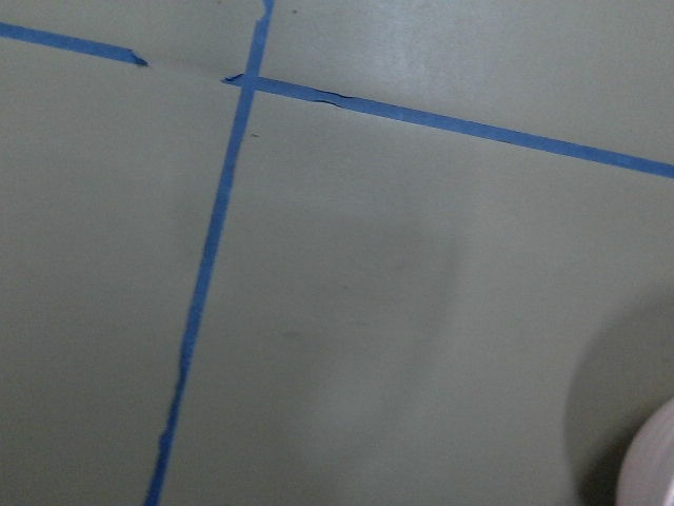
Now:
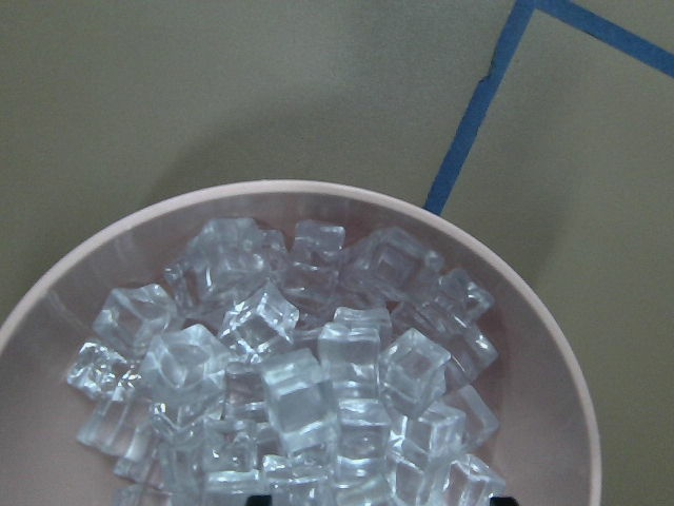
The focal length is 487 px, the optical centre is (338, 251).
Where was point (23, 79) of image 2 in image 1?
[486, 321]
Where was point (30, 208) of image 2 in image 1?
[504, 403]
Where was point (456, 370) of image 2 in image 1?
out of view
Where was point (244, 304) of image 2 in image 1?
out of view
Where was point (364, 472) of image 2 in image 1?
out of view
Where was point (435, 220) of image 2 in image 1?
out of view
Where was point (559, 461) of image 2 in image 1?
out of view
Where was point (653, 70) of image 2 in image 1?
out of view
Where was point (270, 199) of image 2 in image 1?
out of view
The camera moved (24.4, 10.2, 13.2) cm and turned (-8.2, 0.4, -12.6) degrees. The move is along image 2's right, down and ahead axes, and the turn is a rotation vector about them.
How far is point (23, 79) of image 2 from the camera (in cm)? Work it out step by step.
In image 1: (486, 321)
Lens distortion: small
With the camera's turn undone = (486, 321) rotated by (8.2, -0.4, 12.6) degrees = (469, 281)
Disparity in x = 469 - 23 = 446 px
Pixels from centre = 469 - 338 = 131 px
Depth = (focal length * move right - pixels from centre * move ahead) / disparity = (487 * 24.4 - 131 * 13.2) / 446 = (11882.8 - 1729.2) / 446 = 10153.6 / 446 = 22.8 cm
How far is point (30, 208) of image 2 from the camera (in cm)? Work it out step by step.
In image 1: (504, 403)
Lens distortion: small
With the camera's turn undone = (504, 403) rotated by (8.2, -0.4, 12.6) degrees = (466, 360)
Disparity in x = 466 - 30 = 436 px
Pixels from centre = 466 - 338 = 128 px
Depth = (focal length * move right - pixels from centre * move ahead) / disparity = (487 * 24.4 - 128 * 13.2) / 436 = (11882.8 - 1689.6) / 436 = 10193.2 / 436 = 23.4 cm
